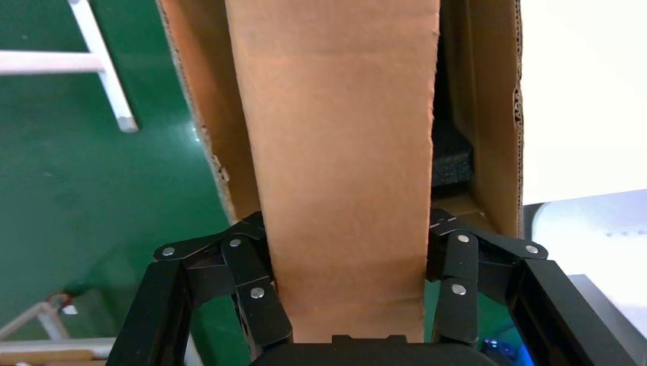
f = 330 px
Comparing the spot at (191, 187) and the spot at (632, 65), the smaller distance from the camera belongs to the spot at (632, 65).
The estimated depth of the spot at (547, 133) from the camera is 48 cm.
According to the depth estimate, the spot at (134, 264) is 118 cm from the camera.
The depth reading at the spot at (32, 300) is 133 cm.
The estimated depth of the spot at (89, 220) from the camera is 111 cm.
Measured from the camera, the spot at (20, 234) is 117 cm away.
